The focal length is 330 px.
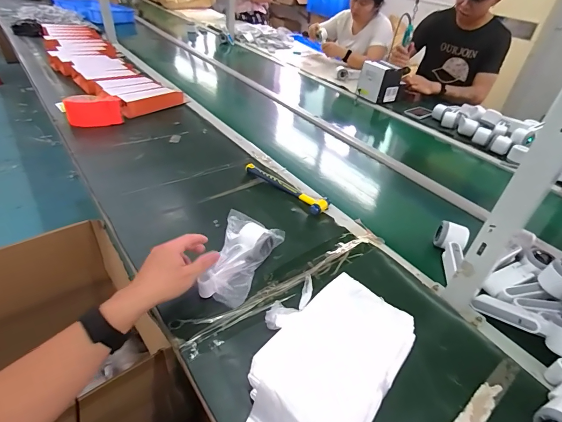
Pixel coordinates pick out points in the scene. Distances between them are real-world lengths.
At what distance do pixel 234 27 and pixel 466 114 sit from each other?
1.562m

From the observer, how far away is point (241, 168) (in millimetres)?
876

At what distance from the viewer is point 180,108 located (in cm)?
116.4

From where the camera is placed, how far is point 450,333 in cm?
51.7

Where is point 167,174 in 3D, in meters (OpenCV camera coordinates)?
(-0.280, -0.089, 0.823)

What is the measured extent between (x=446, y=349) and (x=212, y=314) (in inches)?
14.57

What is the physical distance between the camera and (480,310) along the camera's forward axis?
0.551 meters

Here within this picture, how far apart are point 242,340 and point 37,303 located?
1.997 feet

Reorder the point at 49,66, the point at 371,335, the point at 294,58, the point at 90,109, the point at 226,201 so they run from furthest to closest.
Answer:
1. the point at 294,58
2. the point at 49,66
3. the point at 90,109
4. the point at 226,201
5. the point at 371,335

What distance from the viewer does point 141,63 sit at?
1.477 m

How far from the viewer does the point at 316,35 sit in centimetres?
179.9

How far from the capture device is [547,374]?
47.2 centimetres

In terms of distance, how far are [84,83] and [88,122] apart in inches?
10.59

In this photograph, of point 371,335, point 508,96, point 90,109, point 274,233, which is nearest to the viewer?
point 371,335

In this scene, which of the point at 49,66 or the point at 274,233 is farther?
the point at 49,66

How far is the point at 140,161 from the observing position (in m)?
0.865

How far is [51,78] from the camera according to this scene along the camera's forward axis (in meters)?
1.286

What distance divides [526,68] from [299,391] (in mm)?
2597

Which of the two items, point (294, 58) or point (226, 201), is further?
point (294, 58)

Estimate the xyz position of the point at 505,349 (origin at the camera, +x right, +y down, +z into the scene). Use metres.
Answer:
(0.357, 0.219, 0.506)

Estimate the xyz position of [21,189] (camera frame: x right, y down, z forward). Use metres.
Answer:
(-1.407, -0.114, 1.840)

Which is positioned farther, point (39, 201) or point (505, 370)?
point (39, 201)

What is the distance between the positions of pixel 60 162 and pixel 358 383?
2.347 metres
